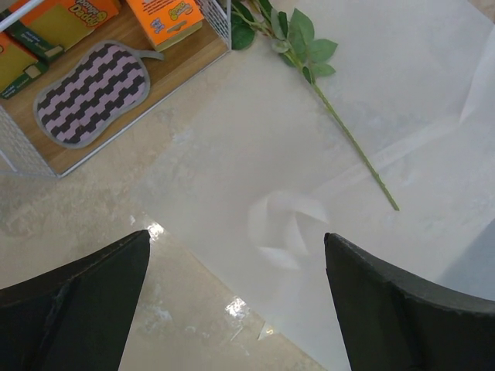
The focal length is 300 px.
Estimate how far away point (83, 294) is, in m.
0.089
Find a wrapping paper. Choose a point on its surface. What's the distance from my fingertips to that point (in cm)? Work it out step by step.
Where the fingertips would meet: at (235, 237), depth ≈ 14.8 cm
Wrapping paper: at (264, 177), depth ≈ 43.6 cm
Forward = object depth − fingertip depth = 43.6 − 14.8 = 28.8 cm
Right of the fingertips ≈ 2.5 cm
Down from the fingertips ≈ -4.0 cm
Total distance = √(forward² + right² + down²) = √(28.8² + 2.5² + (-4.0)²) = 29.2 cm
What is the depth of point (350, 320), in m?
0.110
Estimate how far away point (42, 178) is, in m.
0.410
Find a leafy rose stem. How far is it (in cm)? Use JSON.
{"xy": [258, 26], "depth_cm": 41.6}
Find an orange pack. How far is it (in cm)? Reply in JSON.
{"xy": [167, 21], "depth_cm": 36.5}
